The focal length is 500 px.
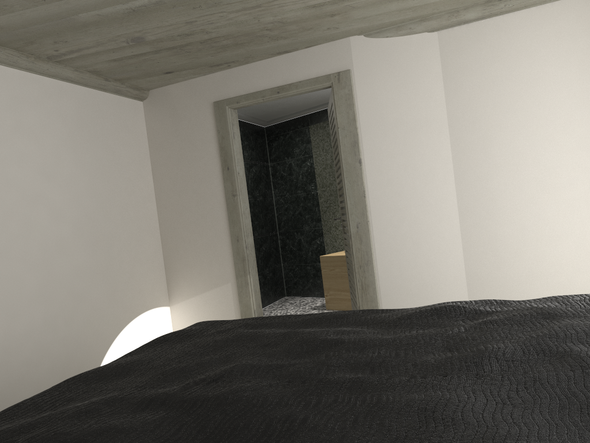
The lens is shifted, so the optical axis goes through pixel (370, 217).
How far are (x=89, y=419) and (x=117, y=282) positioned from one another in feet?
11.3

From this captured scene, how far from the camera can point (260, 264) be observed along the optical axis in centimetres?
753

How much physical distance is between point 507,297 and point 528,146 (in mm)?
1223

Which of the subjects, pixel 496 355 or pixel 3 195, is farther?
pixel 3 195

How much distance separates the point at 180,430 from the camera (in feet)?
4.60

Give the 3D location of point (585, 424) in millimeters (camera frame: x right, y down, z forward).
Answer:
(502, 482, 1176)

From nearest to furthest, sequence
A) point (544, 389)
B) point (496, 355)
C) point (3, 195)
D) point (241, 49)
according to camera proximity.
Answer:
point (544, 389) < point (496, 355) < point (3, 195) < point (241, 49)

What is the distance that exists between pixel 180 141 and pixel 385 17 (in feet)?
8.15

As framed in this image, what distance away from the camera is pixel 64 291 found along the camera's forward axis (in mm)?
4065

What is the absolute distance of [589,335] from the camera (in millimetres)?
1771

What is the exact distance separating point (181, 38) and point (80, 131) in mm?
1346

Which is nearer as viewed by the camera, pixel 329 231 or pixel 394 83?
pixel 394 83

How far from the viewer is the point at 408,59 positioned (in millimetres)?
4224

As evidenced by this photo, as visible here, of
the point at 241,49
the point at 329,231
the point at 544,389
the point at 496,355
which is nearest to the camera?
the point at 544,389

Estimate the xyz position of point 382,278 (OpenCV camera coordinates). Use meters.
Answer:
(0.11, 0.53, 4.37)

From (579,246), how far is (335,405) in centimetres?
298

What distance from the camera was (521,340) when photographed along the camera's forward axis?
5.90 ft

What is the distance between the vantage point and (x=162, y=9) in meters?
3.35

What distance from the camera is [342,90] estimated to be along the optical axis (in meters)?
4.37

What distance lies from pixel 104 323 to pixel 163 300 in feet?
2.78

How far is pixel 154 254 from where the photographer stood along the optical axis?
5188 millimetres

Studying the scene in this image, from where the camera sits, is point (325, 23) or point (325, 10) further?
point (325, 23)

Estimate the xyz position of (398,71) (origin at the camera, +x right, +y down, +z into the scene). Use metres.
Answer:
(0.24, -1.23, 4.25)
